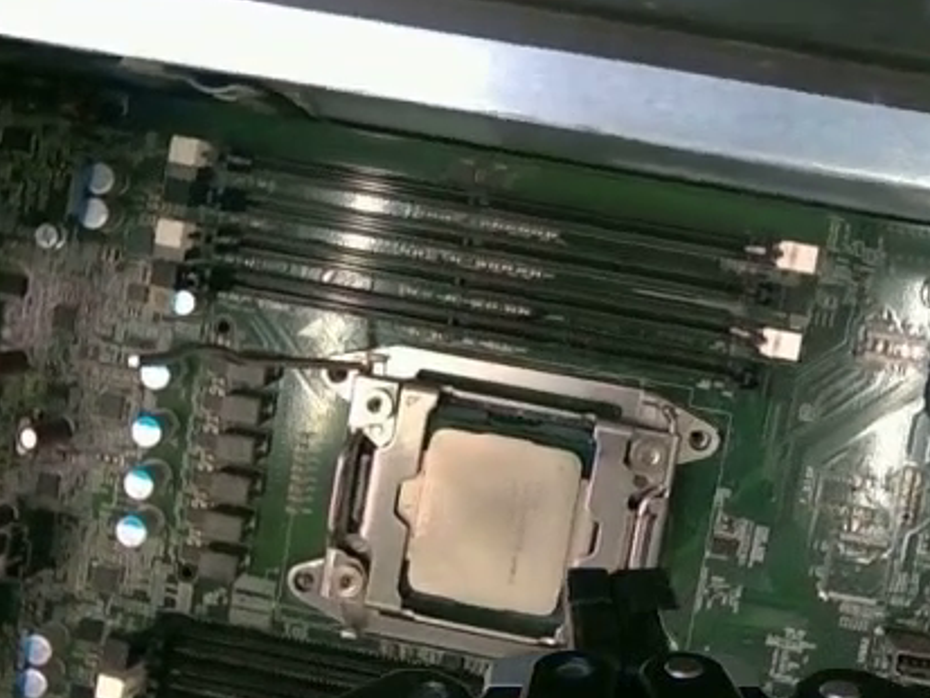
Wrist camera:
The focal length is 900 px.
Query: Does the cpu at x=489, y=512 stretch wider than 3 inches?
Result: no
